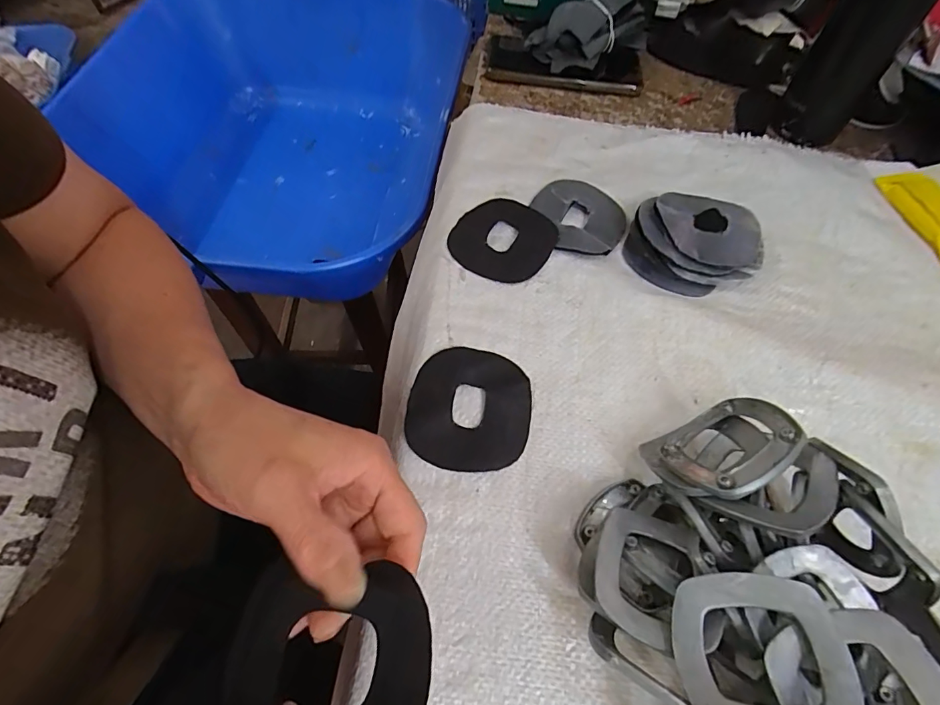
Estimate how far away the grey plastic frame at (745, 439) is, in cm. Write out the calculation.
Opposite edges: (669, 484), (791, 417)
Physical size: about 7.5 cm
Size in pixels = sqrt((791 - 669)^2 + (484 - 417)^2) = 139 px
Focal length: about 470 px
Depth = focal length * physical size / size in pixels = 470 * 7.5 / 139 = 25.4 cm
